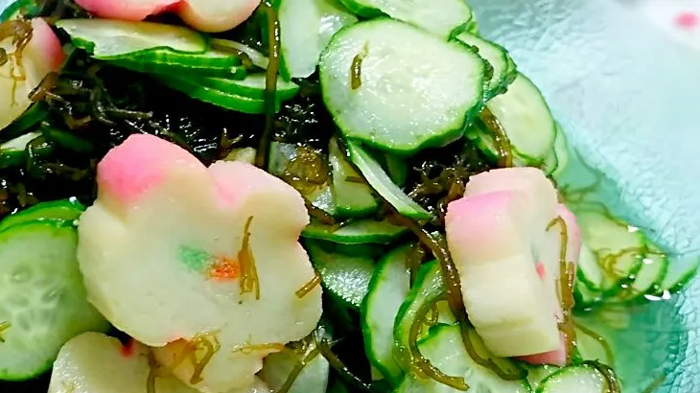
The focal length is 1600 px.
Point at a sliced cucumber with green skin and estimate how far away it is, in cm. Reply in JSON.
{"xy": [149, 46], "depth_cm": 24.5}
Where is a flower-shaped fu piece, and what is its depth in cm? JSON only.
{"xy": [198, 262], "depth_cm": 23.8}
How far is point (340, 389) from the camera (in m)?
0.255
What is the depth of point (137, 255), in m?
0.233
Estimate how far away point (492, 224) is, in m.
0.240
